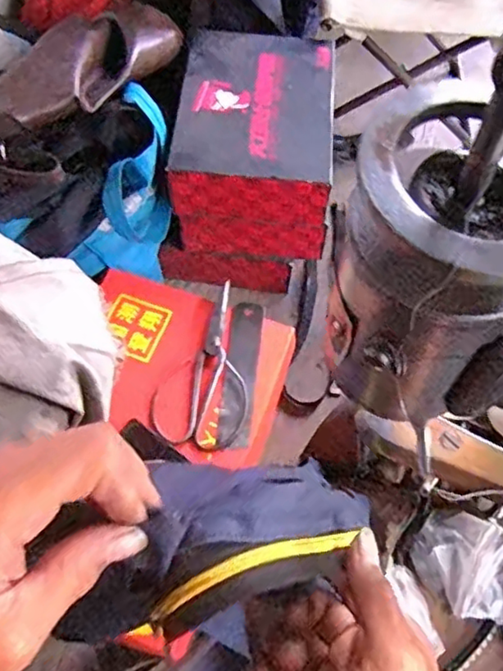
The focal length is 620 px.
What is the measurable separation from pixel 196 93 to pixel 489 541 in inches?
19.55

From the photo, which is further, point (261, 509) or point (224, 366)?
point (224, 366)

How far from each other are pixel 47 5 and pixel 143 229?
334mm

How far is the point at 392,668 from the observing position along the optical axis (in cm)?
28.0

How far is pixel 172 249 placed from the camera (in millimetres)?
710

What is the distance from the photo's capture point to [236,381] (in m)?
0.609

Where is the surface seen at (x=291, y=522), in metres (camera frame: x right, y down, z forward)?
(0.019, 0.087, 0.308)

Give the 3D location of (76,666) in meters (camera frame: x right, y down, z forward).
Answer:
(-0.151, 0.285, 0.588)

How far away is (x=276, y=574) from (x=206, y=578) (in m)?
0.049

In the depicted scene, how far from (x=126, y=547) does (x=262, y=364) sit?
0.347 metres

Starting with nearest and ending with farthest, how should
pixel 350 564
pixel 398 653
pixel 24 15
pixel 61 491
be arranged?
pixel 61 491 < pixel 398 653 < pixel 350 564 < pixel 24 15

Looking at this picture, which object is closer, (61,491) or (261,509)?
(61,491)

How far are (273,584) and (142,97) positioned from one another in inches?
17.30

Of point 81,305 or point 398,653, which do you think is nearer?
point 398,653

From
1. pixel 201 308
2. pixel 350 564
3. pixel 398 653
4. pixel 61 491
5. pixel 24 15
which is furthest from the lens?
pixel 24 15

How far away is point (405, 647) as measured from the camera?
0.286m

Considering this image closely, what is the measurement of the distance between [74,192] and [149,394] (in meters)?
0.204

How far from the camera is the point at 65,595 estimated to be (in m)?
0.266

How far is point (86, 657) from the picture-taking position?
0.592 metres

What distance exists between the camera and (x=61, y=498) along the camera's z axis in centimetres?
25.3

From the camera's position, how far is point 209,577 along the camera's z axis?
0.285 meters

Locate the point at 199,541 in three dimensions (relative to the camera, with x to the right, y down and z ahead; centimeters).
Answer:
(-2.2, 8.9, 28.7)

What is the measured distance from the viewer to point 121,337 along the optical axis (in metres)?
0.620
